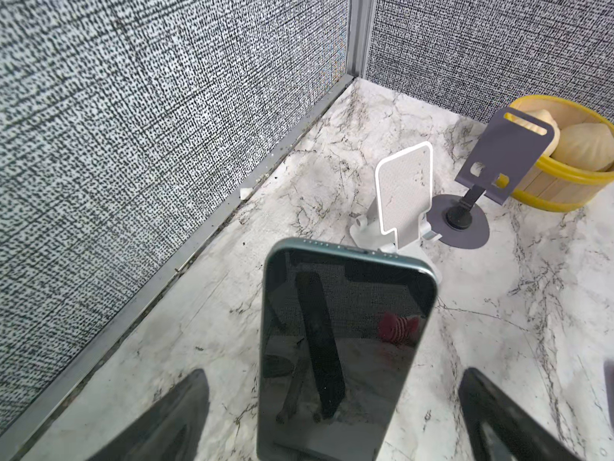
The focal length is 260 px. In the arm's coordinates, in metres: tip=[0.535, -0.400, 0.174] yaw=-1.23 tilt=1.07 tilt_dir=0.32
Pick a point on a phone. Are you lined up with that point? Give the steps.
Phone: pixel (349, 301)
Going straight down, the gripper lands at: (326, 396)
Offset right in the picture ≈ 0.007 m
Offset up in the picture ≈ 0.028 m
Picture right, in the arm's axes = (cos(yaw), sin(yaw)) = (cos(-1.23), sin(-1.23)) = (0.334, -0.942)
Picture up, in the arm's axes = (-sin(yaw), cos(yaw)) = (0.942, 0.334)
Move = offset right × picture right + offset up × picture up = 0.007 × (0.334, -0.942) + 0.028 × (0.942, 0.334) = (0.029, 0.003) m
Target = tip + move = (0.535, -0.400) + (0.029, 0.003) = (0.564, -0.397) m
Length of the move = √(0.029² + 0.003²) = 0.029 m
Lined up (within 0.02 m)? 0.029 ≥ 0.02, so no
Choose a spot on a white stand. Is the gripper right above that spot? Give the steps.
White stand: pixel (392, 229)
Going straight down, the gripper lands at: (326, 396)
Offset right in the picture ≈ 0.066 m
Offset up in the picture ≈ 0.137 m
Picture right, in the arm's axes = (cos(yaw), sin(yaw)) = (cos(-1.23), sin(-1.23)) = (0.334, -0.942)
Picture up, in the arm's axes = (-sin(yaw), cos(yaw)) = (0.942, 0.334)
Move = offset right × picture right + offset up × picture up = 0.066 × (0.334, -0.942) + 0.137 × (0.942, 0.334) = (0.151, -0.016) m
Target = tip + move = (0.535, -0.400) + (0.151, -0.016) = (0.686, -0.416) m
Length of the move = √(0.151² + (-0.016)²) = 0.152 m
Lined up (within 0.02 m)? 0.152 ≥ 0.02, so no
